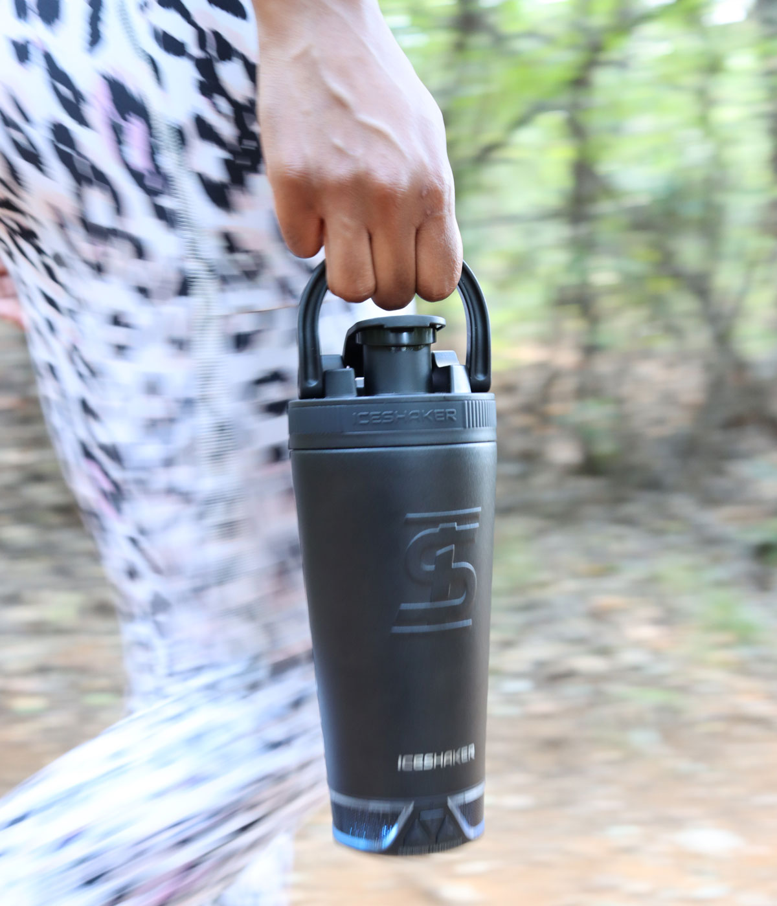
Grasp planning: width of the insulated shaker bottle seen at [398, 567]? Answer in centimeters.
Roughly 8.1 cm.
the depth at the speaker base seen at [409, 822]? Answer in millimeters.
Roughly 742 mm.
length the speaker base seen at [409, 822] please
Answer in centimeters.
Roughly 6.9 cm.
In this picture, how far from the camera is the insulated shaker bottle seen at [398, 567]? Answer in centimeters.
Roughly 71.4 cm.
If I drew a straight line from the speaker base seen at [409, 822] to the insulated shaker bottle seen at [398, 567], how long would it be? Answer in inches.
Roughly 4.8 in.
